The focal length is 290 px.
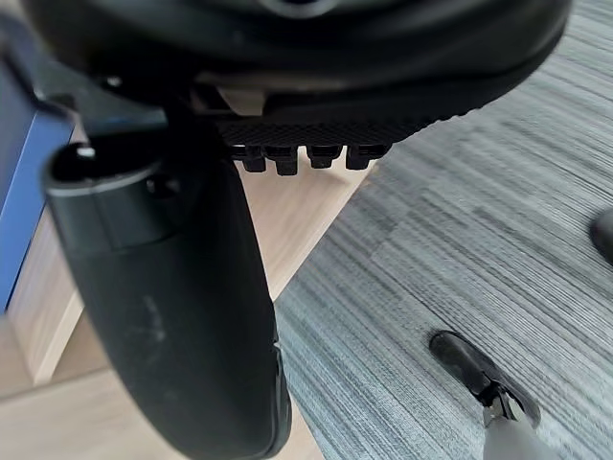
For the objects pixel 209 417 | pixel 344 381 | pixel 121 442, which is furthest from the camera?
pixel 344 381

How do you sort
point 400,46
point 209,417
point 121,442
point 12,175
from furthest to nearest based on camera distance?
1. point 121,442
2. point 12,175
3. point 209,417
4. point 400,46

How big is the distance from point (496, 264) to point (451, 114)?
0.54 m

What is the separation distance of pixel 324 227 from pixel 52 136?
0.47 metres

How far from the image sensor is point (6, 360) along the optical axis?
335 millimetres

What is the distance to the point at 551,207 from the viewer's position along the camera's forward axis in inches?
18.90

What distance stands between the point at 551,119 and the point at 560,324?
341mm

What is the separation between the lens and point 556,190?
0.48 meters

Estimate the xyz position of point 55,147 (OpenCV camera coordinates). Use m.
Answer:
(-0.275, -0.091, 0.306)

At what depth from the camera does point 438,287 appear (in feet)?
1.81

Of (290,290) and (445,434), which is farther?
(290,290)

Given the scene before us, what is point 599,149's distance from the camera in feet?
1.49

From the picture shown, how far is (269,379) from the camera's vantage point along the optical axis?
7.6cm

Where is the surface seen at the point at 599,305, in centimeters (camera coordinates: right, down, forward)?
(44.7, 11.3, 44.2)

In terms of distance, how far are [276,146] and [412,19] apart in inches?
1.75

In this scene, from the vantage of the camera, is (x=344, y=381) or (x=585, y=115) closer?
(x=585, y=115)

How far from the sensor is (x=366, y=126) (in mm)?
68

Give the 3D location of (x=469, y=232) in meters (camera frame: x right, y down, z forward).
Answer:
(0.290, -0.001, 0.533)

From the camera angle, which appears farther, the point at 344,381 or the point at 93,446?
the point at 344,381

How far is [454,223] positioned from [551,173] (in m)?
0.17

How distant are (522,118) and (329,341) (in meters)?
0.57

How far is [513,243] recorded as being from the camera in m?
0.50

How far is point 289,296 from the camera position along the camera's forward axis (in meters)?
0.70
